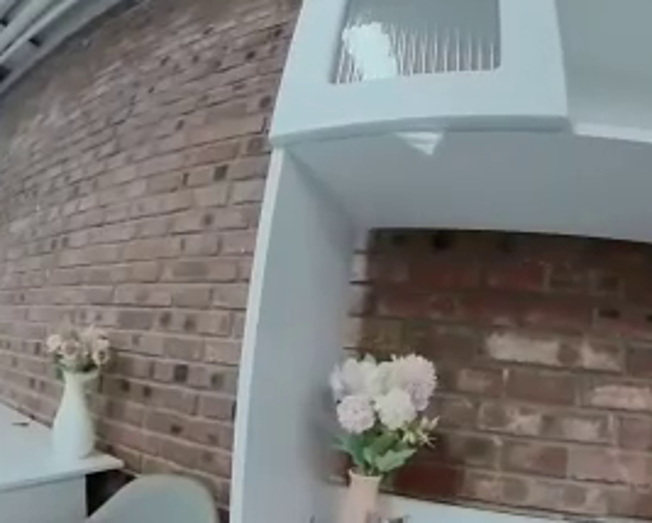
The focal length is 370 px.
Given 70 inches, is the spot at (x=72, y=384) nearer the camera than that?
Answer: yes
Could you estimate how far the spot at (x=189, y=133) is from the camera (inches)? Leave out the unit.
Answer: 39.4
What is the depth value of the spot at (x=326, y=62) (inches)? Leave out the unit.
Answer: 16.5
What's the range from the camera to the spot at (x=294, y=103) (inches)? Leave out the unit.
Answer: 16.3
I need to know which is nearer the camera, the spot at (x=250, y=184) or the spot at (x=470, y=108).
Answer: spot at (x=470, y=108)
